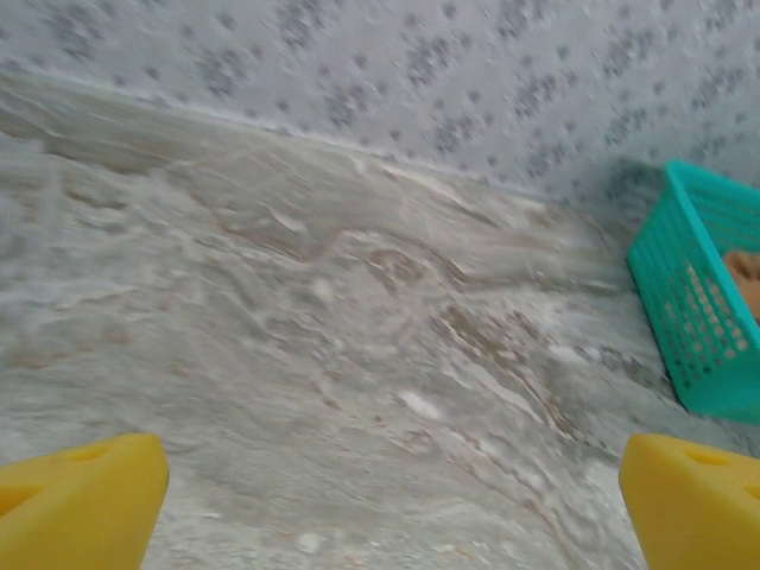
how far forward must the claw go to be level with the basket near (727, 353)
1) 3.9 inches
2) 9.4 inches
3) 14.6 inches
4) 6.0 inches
2) 9.4 inches

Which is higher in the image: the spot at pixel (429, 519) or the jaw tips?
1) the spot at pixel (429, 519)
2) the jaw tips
2) the jaw tips

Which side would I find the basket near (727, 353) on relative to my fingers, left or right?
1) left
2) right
2) right

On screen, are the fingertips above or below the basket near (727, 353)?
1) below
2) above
1) below

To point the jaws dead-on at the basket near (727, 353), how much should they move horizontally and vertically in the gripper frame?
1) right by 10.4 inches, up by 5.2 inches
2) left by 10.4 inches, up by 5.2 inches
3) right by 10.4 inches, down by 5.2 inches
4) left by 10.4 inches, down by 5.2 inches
3) right by 10.4 inches, down by 5.2 inches

